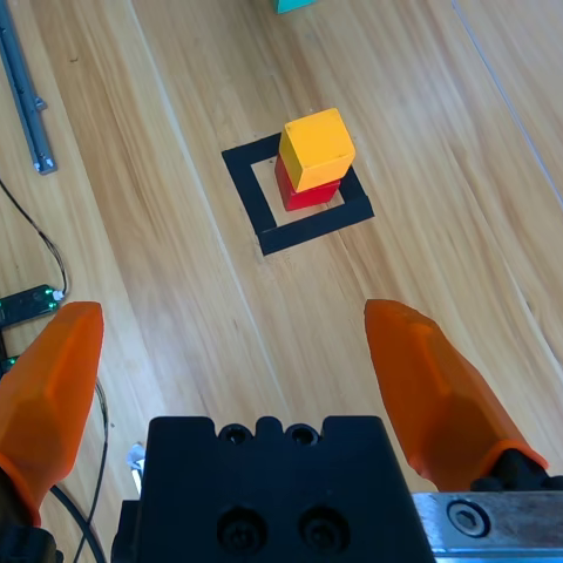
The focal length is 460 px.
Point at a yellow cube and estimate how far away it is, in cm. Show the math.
Pixel: (317, 151)
Edges: (306, 118), (327, 182)
Apparent size = sqrt((327 - 306)^2 + (182 - 118)^2) = 67 px
Physical size ≈ 5.0 cm
Depth = focal length * physical size / apparent size = 460 * 5.0 / 67 = 34.3 cm
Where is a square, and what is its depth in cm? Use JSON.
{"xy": [355, 210], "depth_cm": 39.6}
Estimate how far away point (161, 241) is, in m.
0.396
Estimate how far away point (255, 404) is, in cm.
37.0
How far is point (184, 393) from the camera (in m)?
0.373
